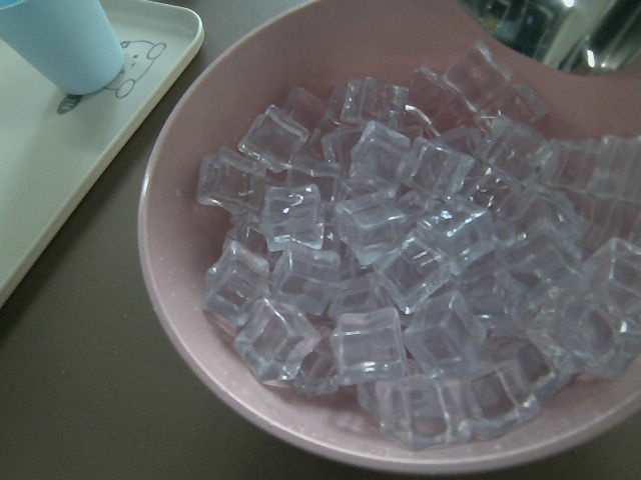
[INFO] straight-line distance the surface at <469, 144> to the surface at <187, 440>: 0.196 meters
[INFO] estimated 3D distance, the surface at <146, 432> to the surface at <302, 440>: 0.139 meters
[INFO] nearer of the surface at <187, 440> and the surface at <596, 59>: the surface at <596, 59>
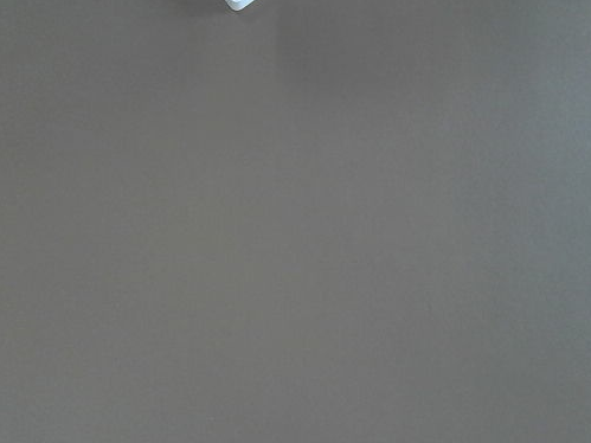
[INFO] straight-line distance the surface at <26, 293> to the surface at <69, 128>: 0.110 meters
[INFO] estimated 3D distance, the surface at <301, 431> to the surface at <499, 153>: 0.229 meters
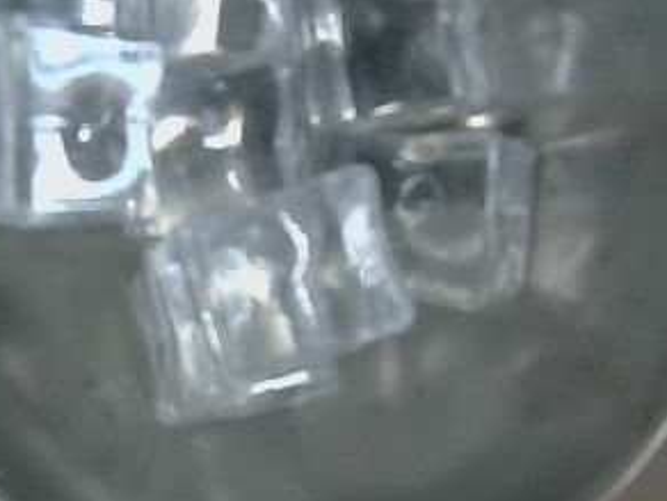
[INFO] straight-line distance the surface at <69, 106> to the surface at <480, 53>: 0.053 meters
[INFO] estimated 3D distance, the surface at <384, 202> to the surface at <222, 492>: 0.045 meters
